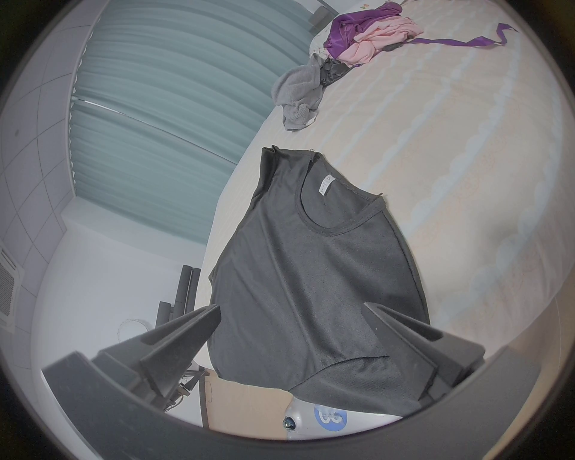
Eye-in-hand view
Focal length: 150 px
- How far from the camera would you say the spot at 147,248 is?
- about 186 centimeters
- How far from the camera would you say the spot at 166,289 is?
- about 181 centimeters
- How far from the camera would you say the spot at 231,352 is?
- about 28 centimeters
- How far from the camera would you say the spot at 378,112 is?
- about 18 centimeters
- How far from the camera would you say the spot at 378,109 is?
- about 18 centimeters
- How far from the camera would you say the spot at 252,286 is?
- about 30 centimeters
